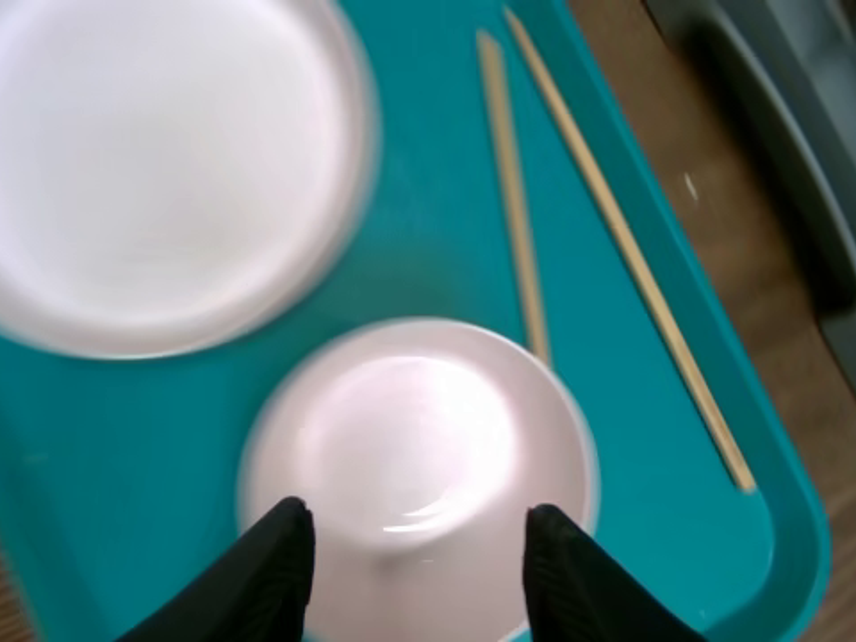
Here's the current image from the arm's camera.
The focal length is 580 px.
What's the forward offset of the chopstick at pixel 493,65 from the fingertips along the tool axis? ~216 millimetres
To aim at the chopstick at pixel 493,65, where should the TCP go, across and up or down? right by 33 millimetres and up by 62 millimetres
